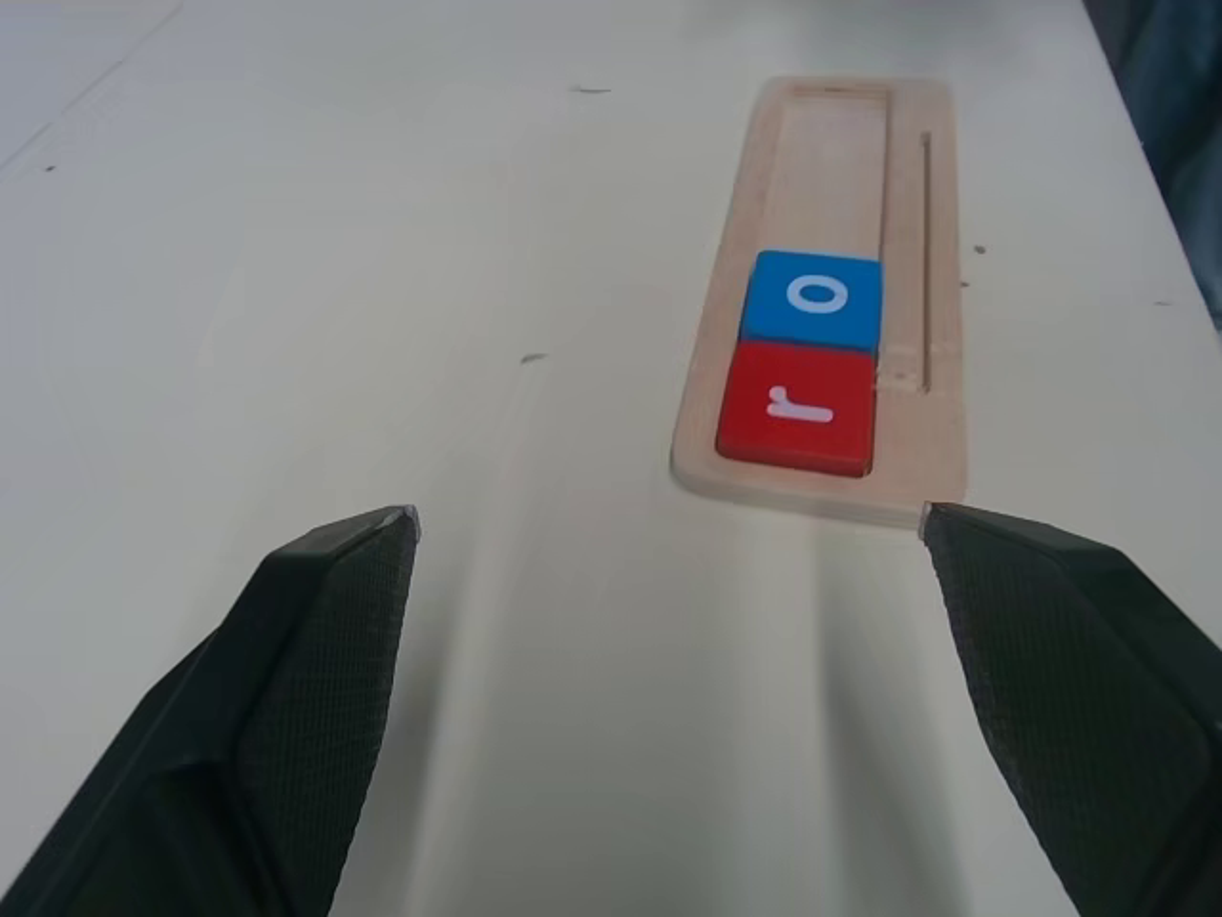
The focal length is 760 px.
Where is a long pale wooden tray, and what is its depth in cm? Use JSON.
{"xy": [846, 172], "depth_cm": 21.6}
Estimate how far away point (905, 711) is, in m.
0.128
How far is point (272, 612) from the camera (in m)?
0.070
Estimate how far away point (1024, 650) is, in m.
0.081
